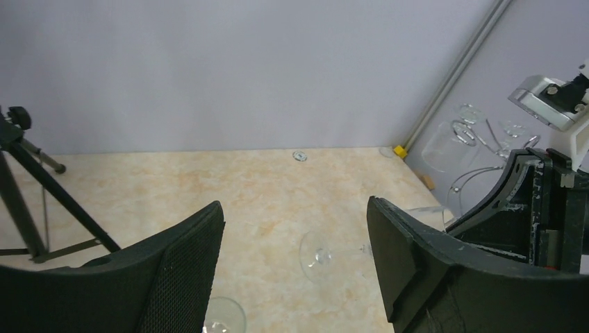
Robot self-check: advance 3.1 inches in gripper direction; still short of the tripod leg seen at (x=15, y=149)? Yes
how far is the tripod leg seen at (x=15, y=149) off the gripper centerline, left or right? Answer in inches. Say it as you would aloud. Eleven inches to the left
